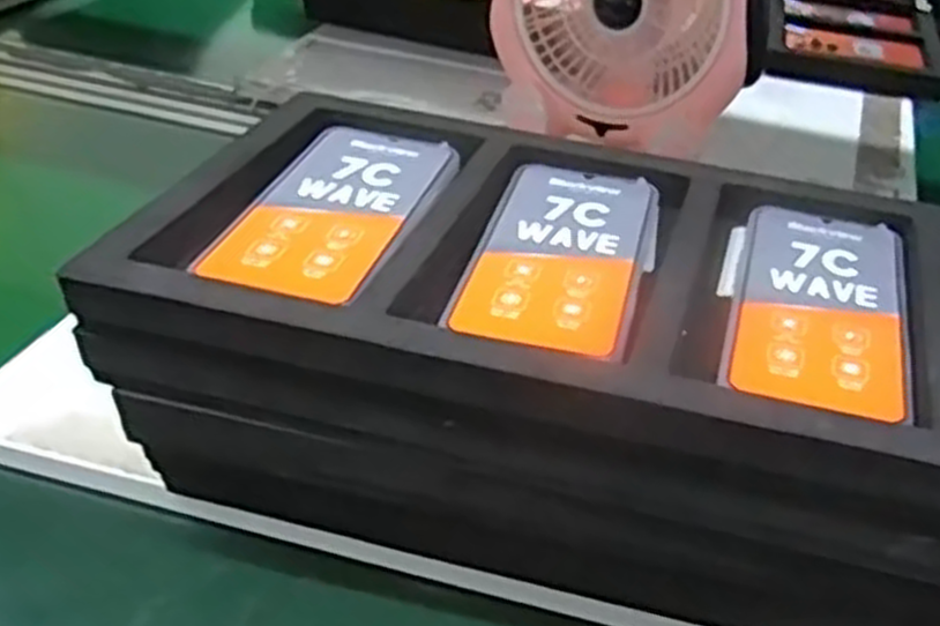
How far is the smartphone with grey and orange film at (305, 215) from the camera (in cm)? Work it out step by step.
Edges: (189, 269), (455, 153)
Real size ≈ 14.2 cm
Apparent size = √((455 - 189)² + (269 - 153)²) = 290 px
Focal length ≈ 900 px
Depth = focal length × real size / apparent size = 900 × 14.2 / 290 = 44.1 cm
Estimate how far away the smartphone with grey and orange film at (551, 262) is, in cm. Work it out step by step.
Edges: (484, 234), (654, 265)
Real size ≈ 8.2 cm
Apparent size = √((654 - 484)² + (265 - 234)²) = 173 px
Depth = focal length × real size / apparent size = 900 × 8.2 / 173 = 42.7 cm
